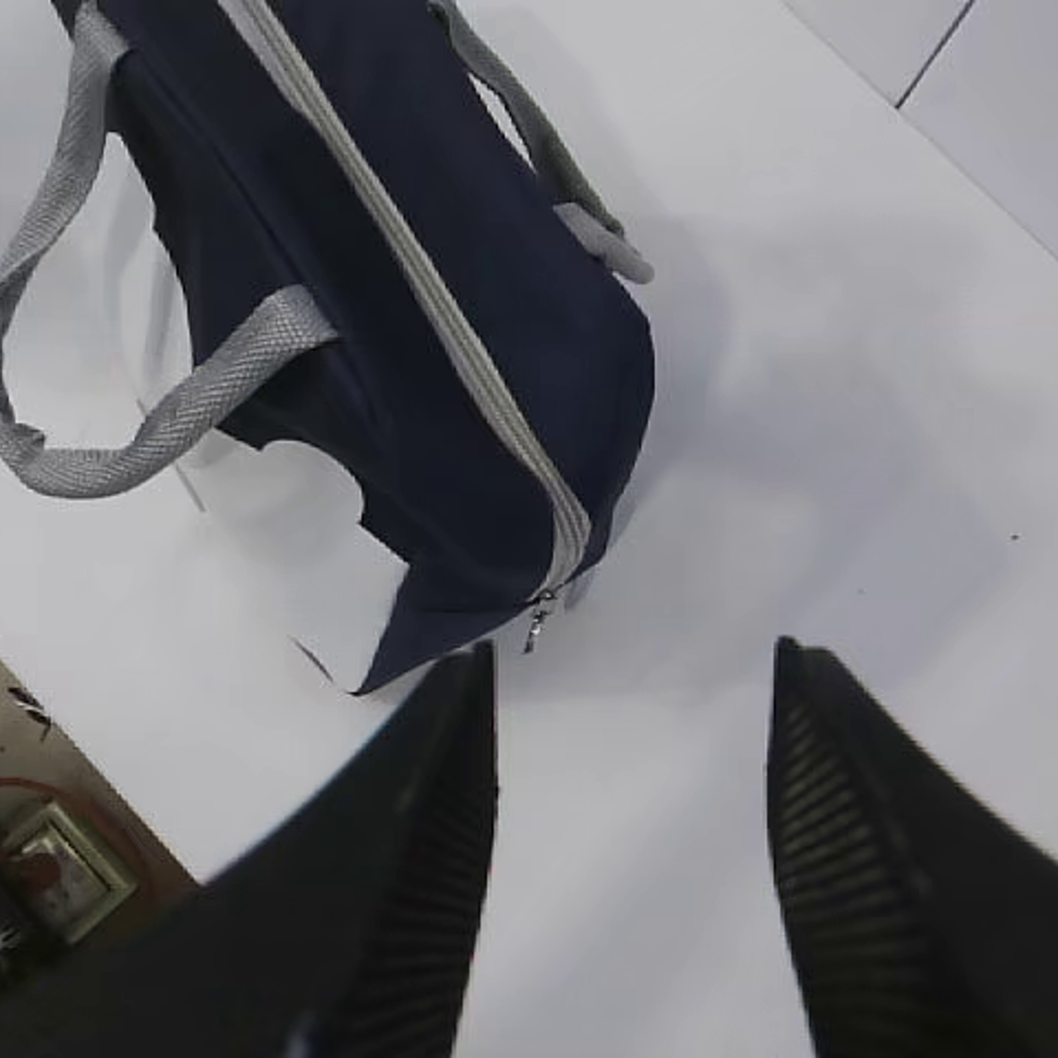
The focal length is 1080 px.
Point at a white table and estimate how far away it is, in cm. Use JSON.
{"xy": [968, 441], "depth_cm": 61.7}
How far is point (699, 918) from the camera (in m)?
0.476
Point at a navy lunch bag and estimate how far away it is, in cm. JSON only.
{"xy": [406, 309], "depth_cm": 33.4}
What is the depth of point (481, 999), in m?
0.442
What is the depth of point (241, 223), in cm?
31.8
